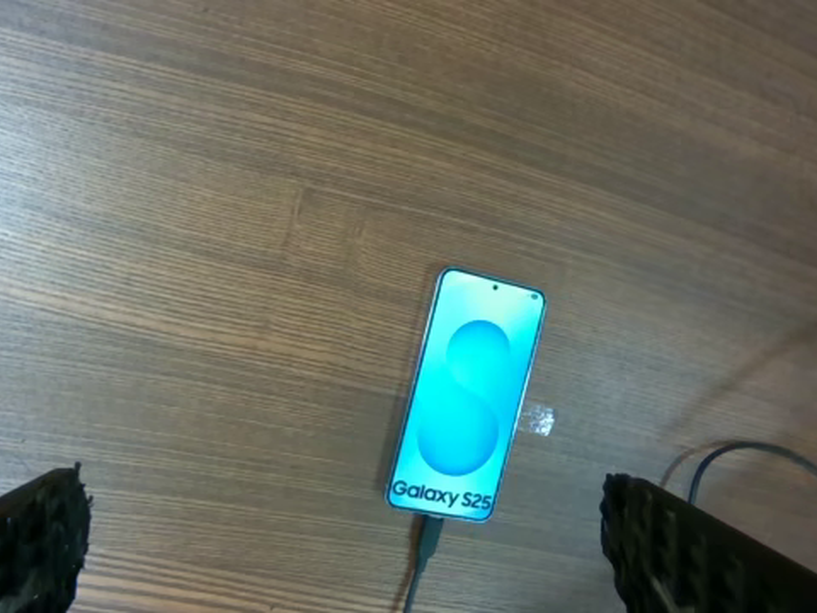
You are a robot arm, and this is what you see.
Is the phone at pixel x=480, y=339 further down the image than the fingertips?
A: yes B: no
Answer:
B
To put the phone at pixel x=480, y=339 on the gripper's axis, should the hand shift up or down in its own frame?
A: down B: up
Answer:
A
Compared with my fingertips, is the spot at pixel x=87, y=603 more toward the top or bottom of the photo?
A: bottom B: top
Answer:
A
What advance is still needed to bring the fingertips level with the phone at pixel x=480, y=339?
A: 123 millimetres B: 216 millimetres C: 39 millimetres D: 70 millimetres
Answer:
B
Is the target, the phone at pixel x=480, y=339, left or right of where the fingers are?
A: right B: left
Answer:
A
